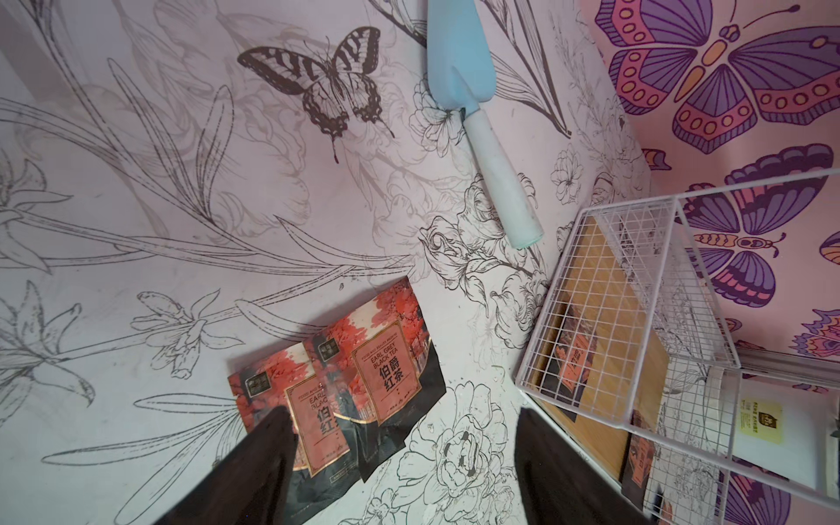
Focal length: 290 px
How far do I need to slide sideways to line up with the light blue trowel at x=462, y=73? right: 0.043 metres
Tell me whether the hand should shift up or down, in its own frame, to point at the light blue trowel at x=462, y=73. up
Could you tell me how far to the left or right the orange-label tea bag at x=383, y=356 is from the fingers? left: 0.014 metres
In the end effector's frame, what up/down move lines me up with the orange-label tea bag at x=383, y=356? down: 0.044 metres
